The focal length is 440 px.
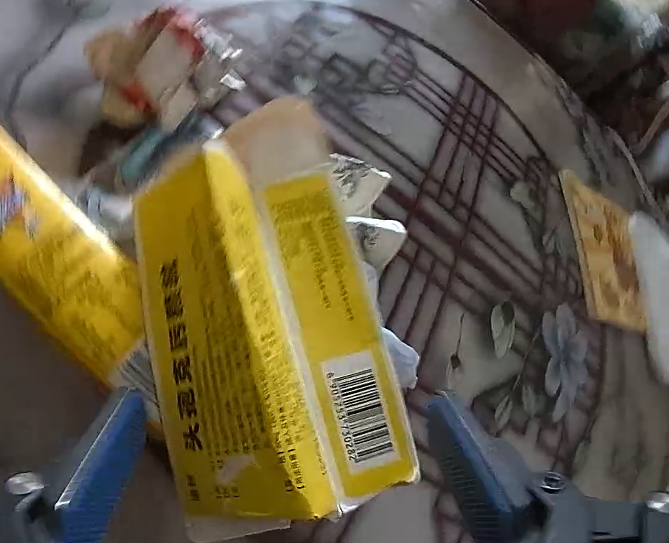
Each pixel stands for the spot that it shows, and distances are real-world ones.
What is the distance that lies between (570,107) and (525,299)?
14.54 inches

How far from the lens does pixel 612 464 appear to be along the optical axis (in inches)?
12.56

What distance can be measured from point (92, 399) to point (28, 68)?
201 mm

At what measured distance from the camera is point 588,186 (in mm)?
453

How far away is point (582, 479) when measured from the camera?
293 mm

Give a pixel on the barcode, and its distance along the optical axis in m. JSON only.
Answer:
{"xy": [359, 411], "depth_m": 0.122}

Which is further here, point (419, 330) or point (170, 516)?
point (419, 330)

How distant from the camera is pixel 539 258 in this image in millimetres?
349

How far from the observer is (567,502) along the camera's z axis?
0.071m

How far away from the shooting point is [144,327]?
12.6 centimetres

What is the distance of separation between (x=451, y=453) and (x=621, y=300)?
40.5cm

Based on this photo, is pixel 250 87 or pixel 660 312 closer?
pixel 250 87

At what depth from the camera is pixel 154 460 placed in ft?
0.562

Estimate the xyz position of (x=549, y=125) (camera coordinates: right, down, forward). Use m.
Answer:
(0.257, -0.170, 0.458)

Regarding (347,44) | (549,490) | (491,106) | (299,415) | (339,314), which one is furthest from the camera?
(491,106)

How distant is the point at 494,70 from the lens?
44.4 cm

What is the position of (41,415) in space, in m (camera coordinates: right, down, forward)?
(-0.126, 0.064, 0.154)
